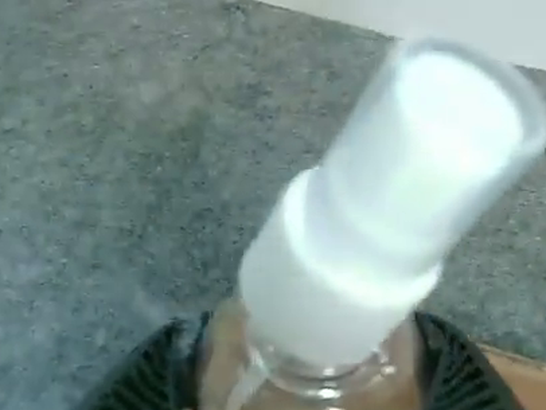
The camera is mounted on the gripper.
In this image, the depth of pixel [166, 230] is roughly 23cm.
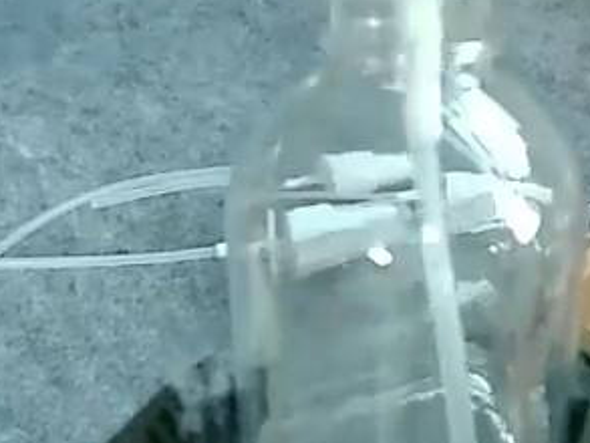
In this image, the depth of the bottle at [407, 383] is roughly 11cm.
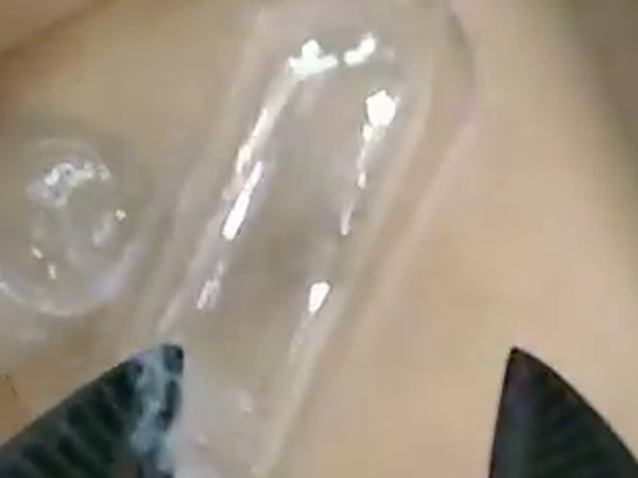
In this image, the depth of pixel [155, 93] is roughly 18cm.
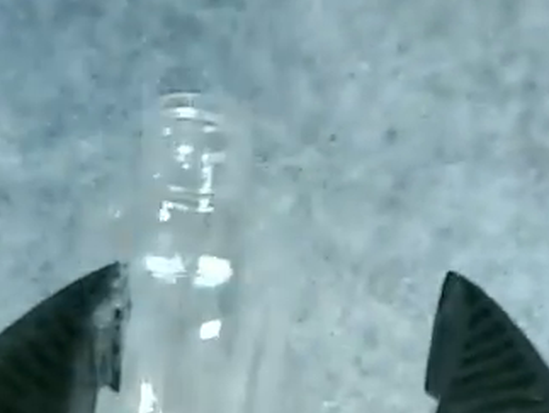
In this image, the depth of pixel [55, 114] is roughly 15cm.
